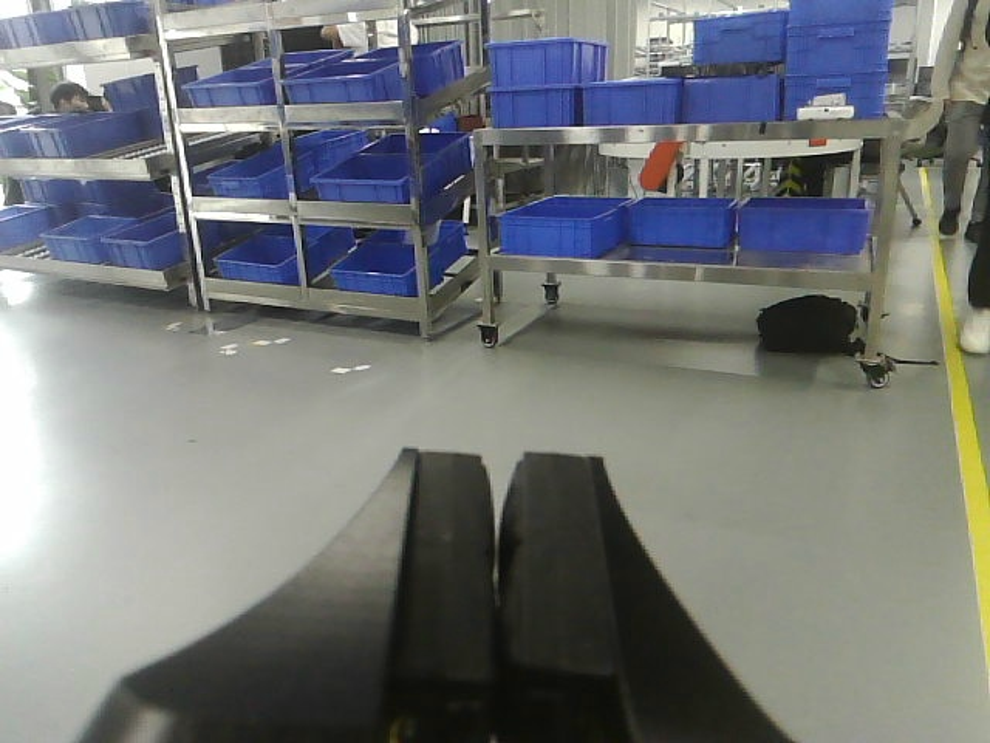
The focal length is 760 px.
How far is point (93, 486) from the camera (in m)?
2.013
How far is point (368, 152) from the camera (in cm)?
335.0
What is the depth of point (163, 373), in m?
2.826
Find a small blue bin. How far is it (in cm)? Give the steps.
Pixel: (542, 61)
Endpoints: (547, 39), (550, 83)
Apparent span = √((550 − 547)² + (83 − 39)²) = 44 px
True span ≈ 14.6 cm
Depth = focal length × true span ÷ apparent span = 760 × 14.6 ÷ 44 = 252.2 cm
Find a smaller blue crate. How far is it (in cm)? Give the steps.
Pixel: (559, 225)
Endpoints: (501, 227), (624, 227)
Apparent span = 624 − 501 = 123 px
True span ≈ 49.7 cm
Depth = focal length × true span ÷ apparent span = 760 × 49.7 ÷ 123 = 307.1 cm
